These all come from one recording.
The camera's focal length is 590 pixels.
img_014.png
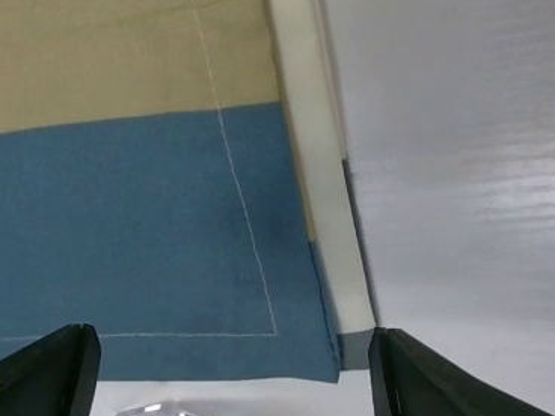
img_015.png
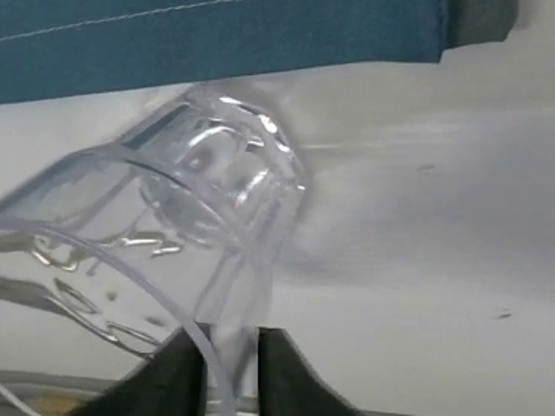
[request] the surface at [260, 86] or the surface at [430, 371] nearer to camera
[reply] The surface at [260, 86].
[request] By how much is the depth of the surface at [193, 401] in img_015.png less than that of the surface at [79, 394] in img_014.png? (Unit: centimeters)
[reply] 2.3 centimetres.
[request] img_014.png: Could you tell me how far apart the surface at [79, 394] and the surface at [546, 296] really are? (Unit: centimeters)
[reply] 14.1 centimetres.
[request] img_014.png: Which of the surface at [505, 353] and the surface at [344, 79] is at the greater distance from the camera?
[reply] The surface at [505, 353].
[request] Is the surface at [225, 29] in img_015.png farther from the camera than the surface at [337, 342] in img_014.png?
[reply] No.
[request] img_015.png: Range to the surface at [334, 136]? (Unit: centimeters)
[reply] 18.5 centimetres.
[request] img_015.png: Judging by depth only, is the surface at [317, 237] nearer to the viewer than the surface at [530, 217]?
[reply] No.
